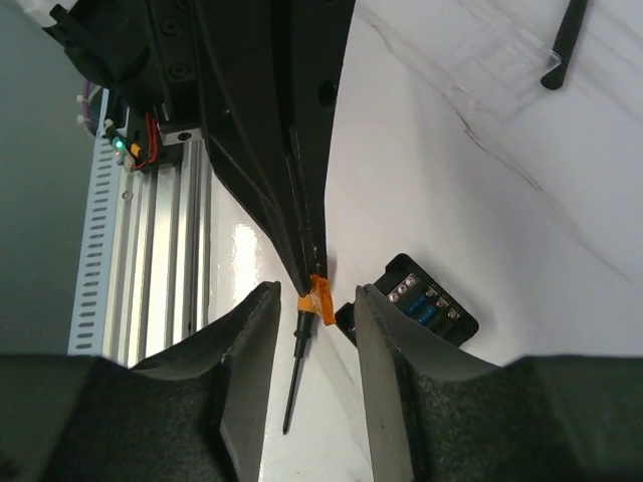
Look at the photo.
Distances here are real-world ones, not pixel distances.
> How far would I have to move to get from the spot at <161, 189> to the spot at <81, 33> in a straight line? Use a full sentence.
The straight-line distance between the spot at <161, 189> and the spot at <81, 33> is 16.8 cm.
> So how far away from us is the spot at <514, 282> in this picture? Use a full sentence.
Measured from the camera, the spot at <514, 282> is 34.5 cm away.
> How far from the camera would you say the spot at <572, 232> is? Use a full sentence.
The spot at <572, 232> is at a depth of 34.8 cm.
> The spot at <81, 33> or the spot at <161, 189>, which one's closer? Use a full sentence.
Checking the spot at <161, 189> against the spot at <81, 33>, the one with less depth is the spot at <81, 33>.
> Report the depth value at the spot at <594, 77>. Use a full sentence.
Looking through the camera, the spot at <594, 77> is about 38.7 cm away.
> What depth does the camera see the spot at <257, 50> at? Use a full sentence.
Measured from the camera, the spot at <257, 50> is 12.8 cm away.
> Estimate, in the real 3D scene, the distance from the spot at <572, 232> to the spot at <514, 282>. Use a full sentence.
Taking depth into account, the spot at <572, 232> and the spot at <514, 282> are 6.9 cm apart.
